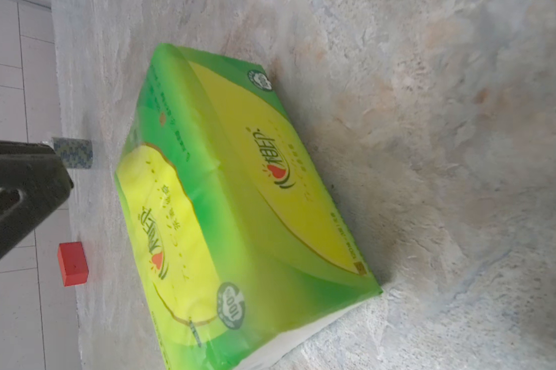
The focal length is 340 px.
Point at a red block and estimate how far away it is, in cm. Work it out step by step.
Location: (74, 268)
Edges: (68, 242), (77, 284)
Apparent span = √((77 - 68)² + (284 - 242)²) = 43 px
Physical span ≈ 6.7 cm
Distance = focal length × physical span / apparent span = 340 × 6.7 / 43 = 53.0 cm
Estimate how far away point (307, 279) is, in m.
0.127
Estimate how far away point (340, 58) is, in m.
0.166
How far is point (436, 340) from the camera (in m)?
0.137
